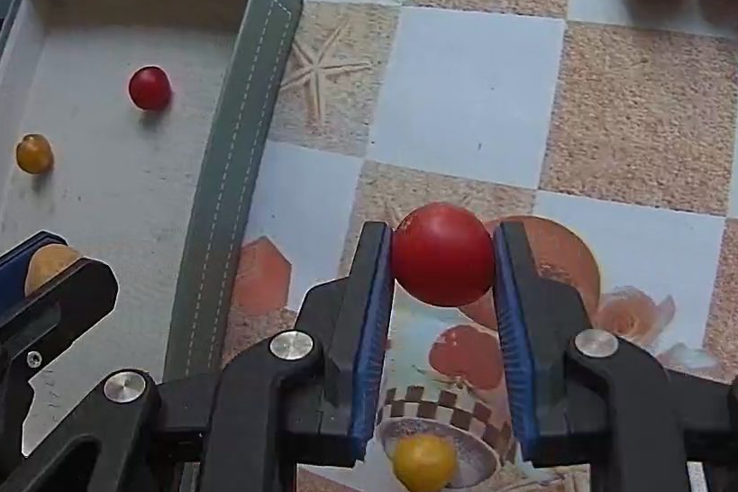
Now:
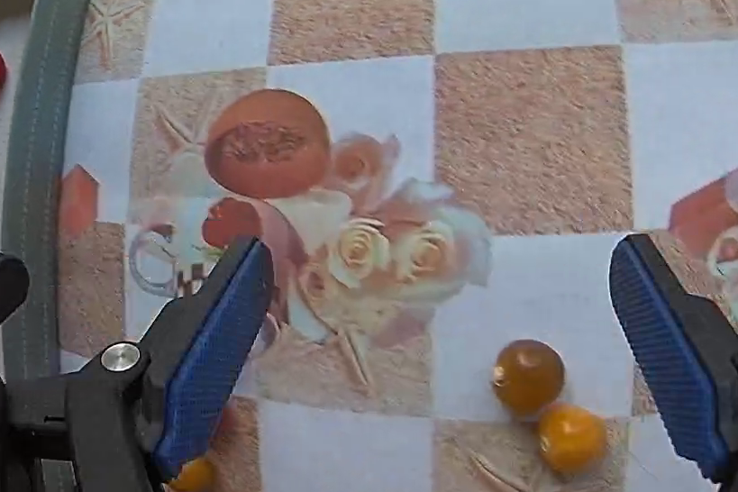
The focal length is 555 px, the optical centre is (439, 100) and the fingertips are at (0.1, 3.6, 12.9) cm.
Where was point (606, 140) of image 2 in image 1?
out of view
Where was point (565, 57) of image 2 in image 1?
out of view
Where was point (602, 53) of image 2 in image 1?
out of view
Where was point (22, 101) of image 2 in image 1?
[214, 152]
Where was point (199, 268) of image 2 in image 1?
[418, 390]
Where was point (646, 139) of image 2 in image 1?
out of view
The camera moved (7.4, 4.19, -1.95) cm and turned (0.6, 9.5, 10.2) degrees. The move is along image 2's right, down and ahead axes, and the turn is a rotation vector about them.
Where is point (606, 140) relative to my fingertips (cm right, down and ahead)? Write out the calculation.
Same point in image 1: out of view, so can't triangulate
Estimated depth ≈ 17.8 cm
Right of the camera ≈ 5.6 cm
Down from the camera ≈ 1.3 cm
From the fingertips = (right, down, depth) - fingertips = (5.6, 1.3, 17.8) - (0.1, 3.6, 12.9) = (5.5, -2.3, 4.9) cm
Between the fingers? no
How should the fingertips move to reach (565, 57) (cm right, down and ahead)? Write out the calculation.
Same point in image 1: out of view, so can't triangulate
Estimated depth ≈ 18.8 cm
Right of the camera = (x - centre x) × depth / focal length = (565 - 439) × 18.8 / 555 = 4.3 cm
Down from the camera = (y - centre y) × depth / focal length = (57 - 100) × 18.8 / 555 = -1.5 cm
From the fingertips = (right, down, depth) - fingertips = (4.3, -1.5, 18.8) - (0.1, 3.6, 12.9) = (4.2, -5.1, 5.9) cm
Between the fingers? no
